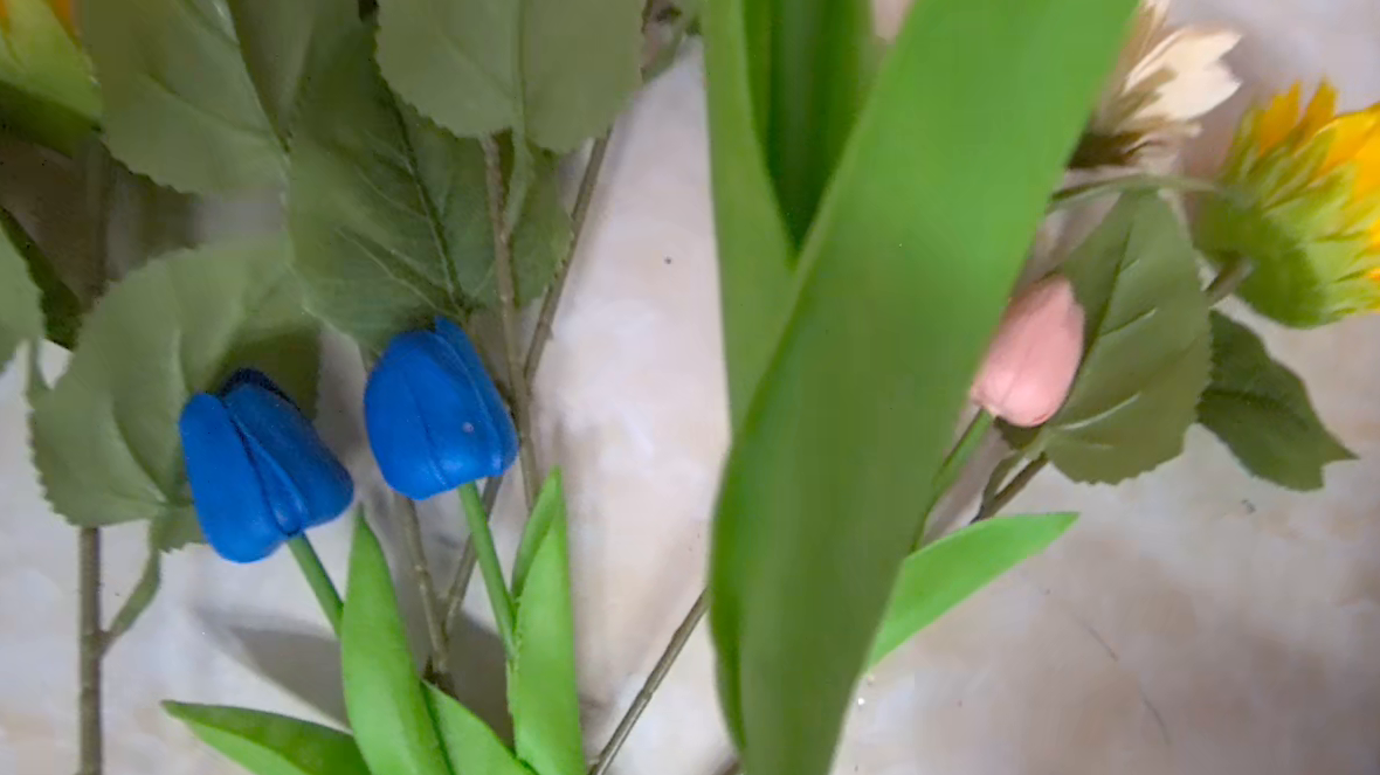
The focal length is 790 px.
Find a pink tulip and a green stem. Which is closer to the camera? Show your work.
Pink tulip: pixel (1026, 378), depth ~ 24.1 cm
Green stem: pixel (473, 495), depth ~ 20.5 cm
Compare the depths: 20.5 < 24.1
Closer: green stem
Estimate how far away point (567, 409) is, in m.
0.243
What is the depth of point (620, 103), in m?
0.230
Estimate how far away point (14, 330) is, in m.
0.216
